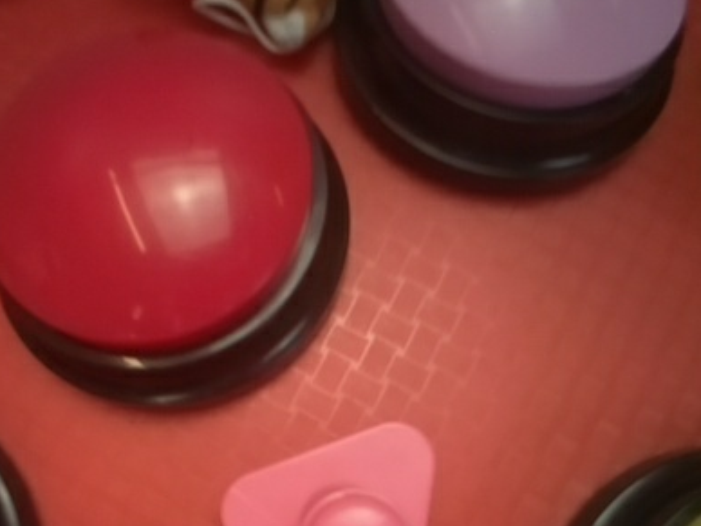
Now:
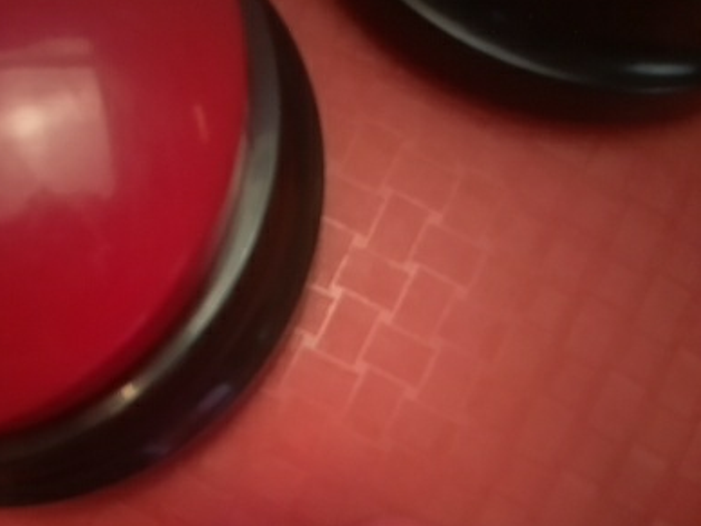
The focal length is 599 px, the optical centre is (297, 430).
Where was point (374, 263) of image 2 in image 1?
[379, 276]
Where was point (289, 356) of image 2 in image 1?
[328, 329]
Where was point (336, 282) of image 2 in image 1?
[356, 287]
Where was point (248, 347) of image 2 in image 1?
[304, 316]
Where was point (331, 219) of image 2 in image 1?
[353, 251]
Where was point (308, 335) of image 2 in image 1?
[338, 317]
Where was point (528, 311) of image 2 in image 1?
[471, 305]
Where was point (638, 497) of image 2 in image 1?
[543, 418]
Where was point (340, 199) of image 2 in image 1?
[359, 241]
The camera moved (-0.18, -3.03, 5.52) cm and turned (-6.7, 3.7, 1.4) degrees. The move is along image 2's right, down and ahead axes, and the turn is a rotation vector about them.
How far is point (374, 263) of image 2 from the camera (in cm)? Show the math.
Same point in image 1: (379, 276)
Lens distortion: small
With the camera's turn undone = (379, 276) rotated by (6.7, -3.7, -1.4) degrees = (337, 198)
Disparity in y = 198 - 263 = -65 px
Pixels from centre = 198 - 430 = -232 px
Depth = (focal length × move down - pixels from centre × move ahead) / disparity = (599 × (-3.03) - (-232) × 5.52) / (-65) = (-1814.97 - (-1280.64)) / (-65) = -534.33 / (-65) = 8.2 cm
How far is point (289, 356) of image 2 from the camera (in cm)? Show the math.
Same point in image 1: (328, 329)
Lens distortion: small
With the camera's turn undone = (328, 329) rotated by (6.7, -3.7, -1.4) degrees = (286, 255)
Disparity in y = 255 - 356 = -101 px
Pixels from centre = 255 - 430 = -175 px
Depth = (focal length × move down - pixels from centre × move ahead) / disparity = (599 × (-3.03) - (-175) × 5.52) / (-101) = (-1814.97 - (-966)) / (-101) = -848.97 / (-101) = 8.4 cm
